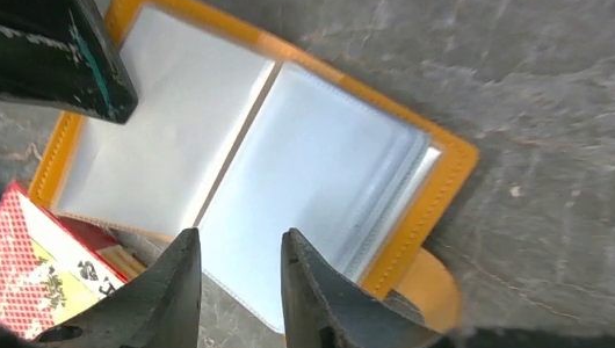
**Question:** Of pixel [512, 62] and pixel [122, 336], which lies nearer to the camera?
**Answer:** Pixel [122, 336].

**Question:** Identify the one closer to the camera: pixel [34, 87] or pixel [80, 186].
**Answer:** Pixel [34, 87].

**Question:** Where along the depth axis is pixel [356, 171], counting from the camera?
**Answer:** About 19 cm.

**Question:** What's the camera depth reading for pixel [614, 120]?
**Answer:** About 20 cm.

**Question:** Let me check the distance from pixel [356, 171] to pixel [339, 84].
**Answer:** About 4 cm.

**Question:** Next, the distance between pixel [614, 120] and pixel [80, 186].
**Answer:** About 20 cm.

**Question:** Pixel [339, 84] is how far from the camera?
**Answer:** About 20 cm.

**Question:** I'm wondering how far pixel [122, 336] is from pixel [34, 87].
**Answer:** About 12 cm.

